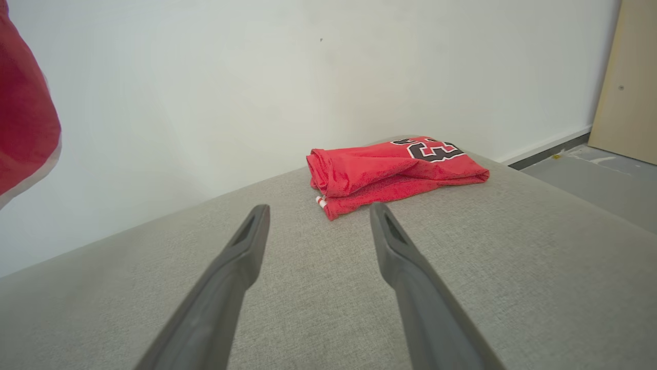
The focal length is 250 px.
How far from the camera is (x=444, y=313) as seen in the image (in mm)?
63

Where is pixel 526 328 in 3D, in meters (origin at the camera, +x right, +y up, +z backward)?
(0.132, -0.083, -0.160)

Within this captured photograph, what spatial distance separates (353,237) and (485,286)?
0.399ft

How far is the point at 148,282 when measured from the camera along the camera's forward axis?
27.2 cm

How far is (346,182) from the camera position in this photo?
0.947ft

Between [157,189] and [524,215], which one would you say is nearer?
[524,215]

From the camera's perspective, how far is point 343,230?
0.274 m

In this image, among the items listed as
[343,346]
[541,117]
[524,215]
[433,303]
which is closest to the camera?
[433,303]

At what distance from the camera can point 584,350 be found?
5.58 inches

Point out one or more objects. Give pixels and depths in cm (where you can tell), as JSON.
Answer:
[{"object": "pale wall", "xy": [256, 77], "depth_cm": 53.3}, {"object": "shorts", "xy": [23, 118]}]

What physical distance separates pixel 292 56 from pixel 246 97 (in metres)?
0.133

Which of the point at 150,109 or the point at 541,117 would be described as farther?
the point at 541,117

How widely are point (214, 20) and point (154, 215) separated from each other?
44.8 cm

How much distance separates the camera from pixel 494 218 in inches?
9.64

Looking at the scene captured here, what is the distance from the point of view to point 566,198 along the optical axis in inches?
9.87

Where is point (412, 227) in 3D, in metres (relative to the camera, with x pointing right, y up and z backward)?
(0.086, -0.025, -0.254)

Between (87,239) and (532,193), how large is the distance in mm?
863

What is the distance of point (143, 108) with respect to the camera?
0.504 meters
